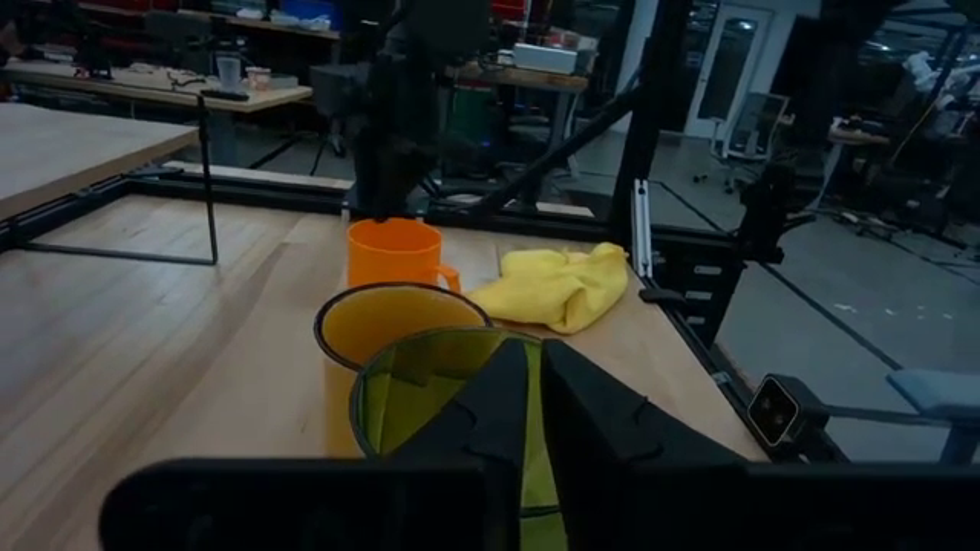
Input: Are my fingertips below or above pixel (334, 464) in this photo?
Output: above
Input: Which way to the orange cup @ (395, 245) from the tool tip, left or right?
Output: left
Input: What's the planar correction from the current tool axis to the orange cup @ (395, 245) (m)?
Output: left: 0.104 / down: 0.074
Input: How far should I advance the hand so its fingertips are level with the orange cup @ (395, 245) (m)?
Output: 0.357
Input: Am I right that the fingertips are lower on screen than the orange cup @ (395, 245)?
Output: yes
